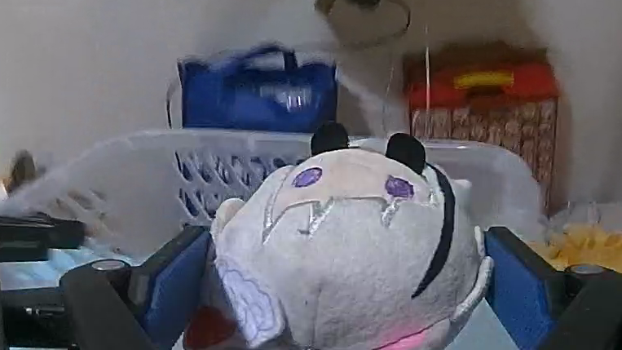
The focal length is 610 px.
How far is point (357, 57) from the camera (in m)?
1.006
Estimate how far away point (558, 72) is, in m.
1.031
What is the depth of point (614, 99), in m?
1.050
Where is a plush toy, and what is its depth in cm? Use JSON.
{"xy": [352, 261], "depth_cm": 11.8}
